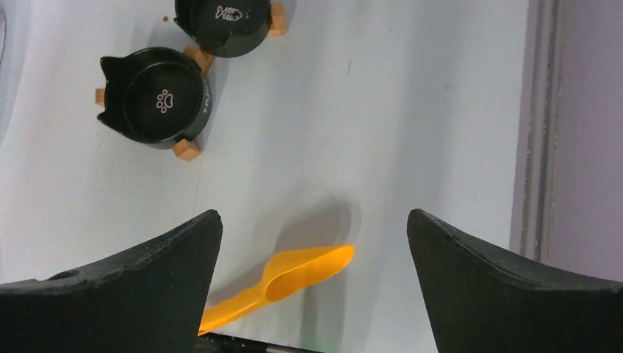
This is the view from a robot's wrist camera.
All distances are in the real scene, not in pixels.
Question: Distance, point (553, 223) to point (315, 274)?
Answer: Looks like 33.8 centimetres.

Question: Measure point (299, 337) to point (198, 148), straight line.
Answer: Around 28.7 centimetres.

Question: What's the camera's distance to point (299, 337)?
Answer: Around 40.8 centimetres.

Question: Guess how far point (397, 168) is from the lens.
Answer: 43.2 centimetres, roughly.

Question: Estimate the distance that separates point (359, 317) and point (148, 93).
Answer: About 41.2 centimetres apart.

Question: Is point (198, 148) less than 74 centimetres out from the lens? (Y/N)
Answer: Y

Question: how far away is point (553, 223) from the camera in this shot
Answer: Roughly 43.4 centimetres.

